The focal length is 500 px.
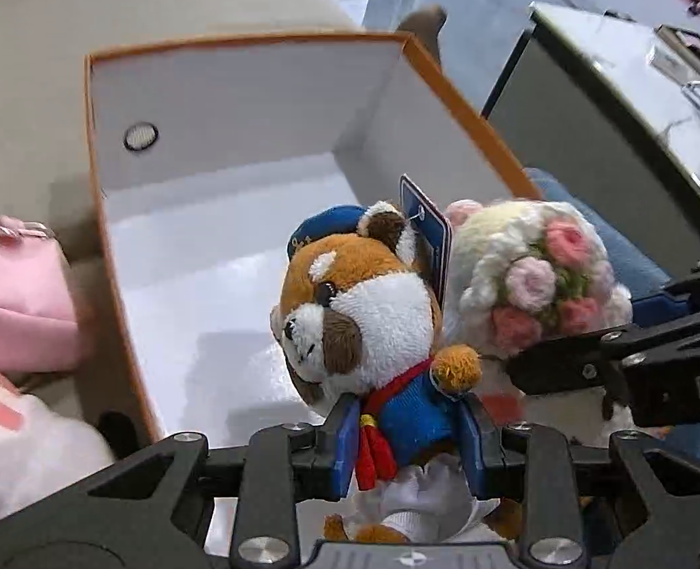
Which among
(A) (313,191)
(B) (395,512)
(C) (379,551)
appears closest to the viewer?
(C) (379,551)

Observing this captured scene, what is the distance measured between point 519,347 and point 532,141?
0.730 metres

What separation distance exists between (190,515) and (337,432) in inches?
1.67

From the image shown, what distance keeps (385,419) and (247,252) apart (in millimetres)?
229

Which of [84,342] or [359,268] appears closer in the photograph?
[359,268]

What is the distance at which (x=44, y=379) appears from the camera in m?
0.257

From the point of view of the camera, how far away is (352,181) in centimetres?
38.3

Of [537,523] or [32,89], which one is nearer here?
[537,523]

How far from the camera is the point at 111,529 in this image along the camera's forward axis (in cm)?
6.2

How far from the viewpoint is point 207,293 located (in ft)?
1.032

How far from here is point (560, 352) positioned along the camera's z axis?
0.131 metres

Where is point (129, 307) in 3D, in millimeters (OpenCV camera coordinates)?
(-142, 13, 296)

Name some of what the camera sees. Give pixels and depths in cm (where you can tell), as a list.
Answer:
- beige sofa (9, 62)
- red panda plush (369, 322): 13.2 cm

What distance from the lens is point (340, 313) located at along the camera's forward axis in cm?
13.4

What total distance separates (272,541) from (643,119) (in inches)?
28.04

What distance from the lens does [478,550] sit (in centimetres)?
6.1

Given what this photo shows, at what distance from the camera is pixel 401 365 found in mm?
132

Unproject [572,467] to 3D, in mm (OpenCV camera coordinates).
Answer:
(41, 34, 82)
